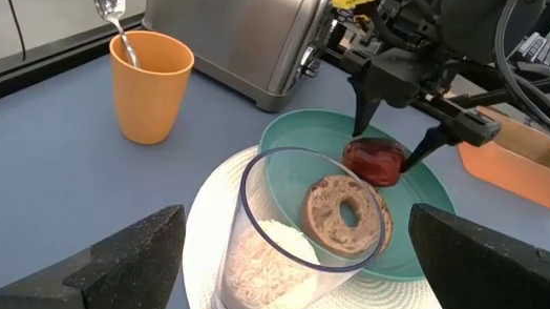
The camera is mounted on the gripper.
To set a cup down as far from the silver spoon located at (114, 9) as possible, which side of the image should it go on, left or right?
Answer:
right
Working up from the photo's lower edge, would the orange cup located at (147, 85) be met later than the silver spoon located at (114, 9)?
Answer:
no
If you stood in front of the camera looking at it, would the silver spoon located at (114, 9) be on your right?
Answer:
yes
